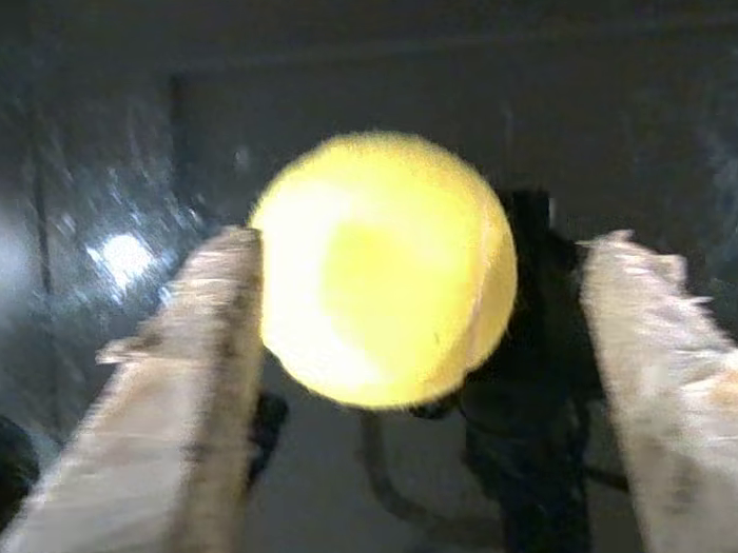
The surface at (x=212, y=183) is at a depth of 21.2 cm.
In this photo, of the surface at (x=566, y=350) and the surface at (x=4, y=230), the one closer to the camera is the surface at (x=566, y=350).
The surface at (x=607, y=534) lies at roughly 19.1 cm from the camera.
Seen from the camera, the surface at (x=453, y=32) lies at a depth of 19.5 cm.
A straight line from the surface at (x=117, y=283) to the surface at (x=4, y=230) would be 4.5 cm long.
The actual distance between the surface at (x=555, y=461) and the surface at (x=453, y=32) is close to 12.6 cm.
The 3D distance between the surface at (x=607, y=534) and the surface at (x=212, y=183) comes to 15.7 cm.
The surface at (x=117, y=283) lies at roughly 22.0 cm from the camera.
